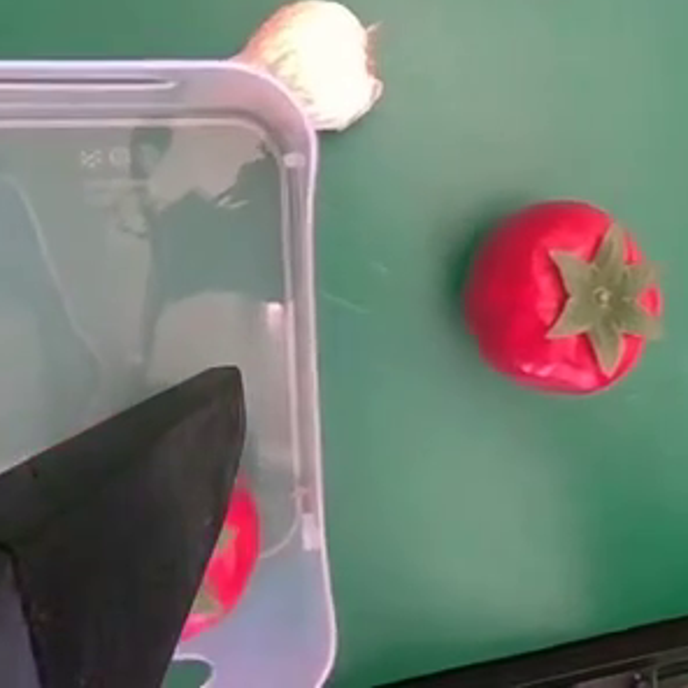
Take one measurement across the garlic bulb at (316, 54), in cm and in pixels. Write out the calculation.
True span ≈ 4.3 cm
Edges: (272, 16), (372, 102)
Span in the image = √((372 − 272)² + (102 − 16)²) = 132 px
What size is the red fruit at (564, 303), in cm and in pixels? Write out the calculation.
True span ≈ 6.6 cm
Edges: (492, 232), (629, 368)
Span in the image = √((629 − 492)² + (368 − 232)²) = 193 px
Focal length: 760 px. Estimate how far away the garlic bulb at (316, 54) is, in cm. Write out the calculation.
Depth = focal length × true span / span in the image = 760 × 4.3 / 132 = 24.8 cm
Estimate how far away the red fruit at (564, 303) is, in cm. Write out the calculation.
Depth = focal length × true span / span in the image = 760 × 6.6 / 193 = 26.0 cm
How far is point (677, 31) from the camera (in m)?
0.305
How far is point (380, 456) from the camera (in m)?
0.311
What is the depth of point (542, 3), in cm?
29.5
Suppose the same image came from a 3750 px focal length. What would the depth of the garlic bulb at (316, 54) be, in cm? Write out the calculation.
Depth = focal length × true span / span in the image = 3750 × 4.3 / 132 = 122.2 cm
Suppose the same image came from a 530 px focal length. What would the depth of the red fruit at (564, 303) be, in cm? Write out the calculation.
Depth = focal length × true span / span in the image = 530 × 6.6 / 193 = 18.1 cm
